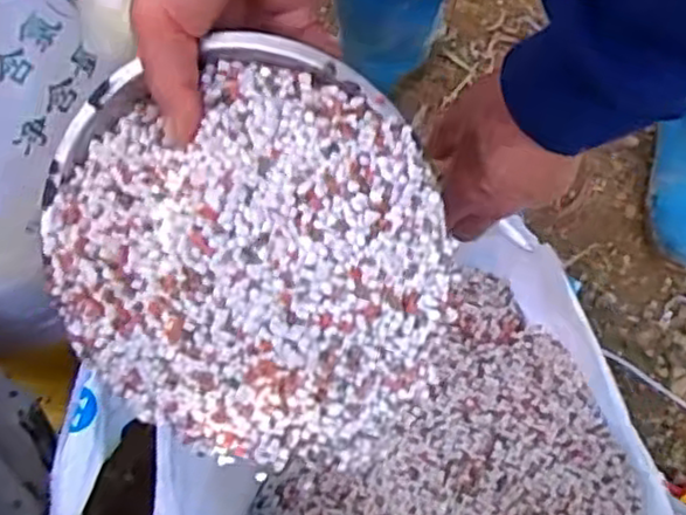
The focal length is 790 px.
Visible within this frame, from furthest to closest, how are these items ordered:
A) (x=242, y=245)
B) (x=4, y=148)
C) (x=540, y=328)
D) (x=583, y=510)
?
(x=540, y=328) → (x=583, y=510) → (x=4, y=148) → (x=242, y=245)

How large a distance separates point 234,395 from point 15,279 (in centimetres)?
26.3

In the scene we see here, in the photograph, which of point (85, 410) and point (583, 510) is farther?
point (583, 510)

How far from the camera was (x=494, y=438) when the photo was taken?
0.566m

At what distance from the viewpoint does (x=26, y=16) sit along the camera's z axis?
18.14 inches

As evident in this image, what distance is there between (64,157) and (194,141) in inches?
2.54

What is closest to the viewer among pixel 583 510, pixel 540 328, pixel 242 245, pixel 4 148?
pixel 242 245

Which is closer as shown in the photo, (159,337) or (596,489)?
(159,337)

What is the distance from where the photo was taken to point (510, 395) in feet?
1.909

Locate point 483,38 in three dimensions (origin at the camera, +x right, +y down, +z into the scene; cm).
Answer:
(16.6, -25.9, 91.4)

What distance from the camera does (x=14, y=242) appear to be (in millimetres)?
521

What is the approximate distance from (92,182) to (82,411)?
0.594 feet

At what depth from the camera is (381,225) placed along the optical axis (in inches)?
13.27

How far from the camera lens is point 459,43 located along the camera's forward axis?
91.1 centimetres

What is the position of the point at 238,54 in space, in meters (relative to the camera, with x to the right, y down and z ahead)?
(-0.046, -0.091, 0.356)

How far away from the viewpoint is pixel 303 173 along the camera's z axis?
342 millimetres

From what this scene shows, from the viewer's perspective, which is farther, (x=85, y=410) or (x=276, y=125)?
(x=85, y=410)

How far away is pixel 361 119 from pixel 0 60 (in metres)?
0.236

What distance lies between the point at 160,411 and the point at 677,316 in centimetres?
58.0

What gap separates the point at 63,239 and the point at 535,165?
23.8 centimetres

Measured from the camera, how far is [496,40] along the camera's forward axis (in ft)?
2.973

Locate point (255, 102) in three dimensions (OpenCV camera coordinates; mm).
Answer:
(-39, -69, 352)

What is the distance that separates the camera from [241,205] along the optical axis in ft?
1.134
